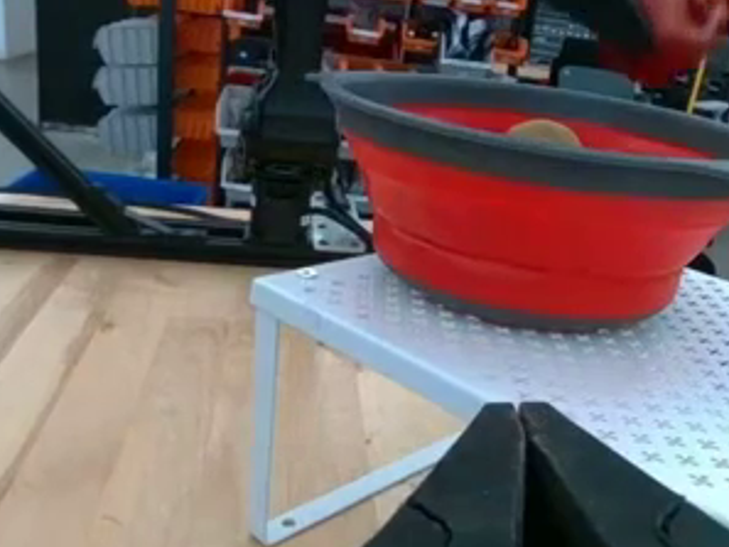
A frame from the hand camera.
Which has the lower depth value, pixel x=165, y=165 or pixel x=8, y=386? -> pixel x=8, y=386
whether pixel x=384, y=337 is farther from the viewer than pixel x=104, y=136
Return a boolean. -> false
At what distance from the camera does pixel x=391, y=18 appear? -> 2274 millimeters
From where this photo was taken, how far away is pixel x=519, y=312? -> 311 millimeters
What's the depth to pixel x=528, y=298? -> 305 millimeters
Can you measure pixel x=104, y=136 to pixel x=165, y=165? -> 251 millimeters
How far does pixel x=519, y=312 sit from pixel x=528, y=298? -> 9 millimeters
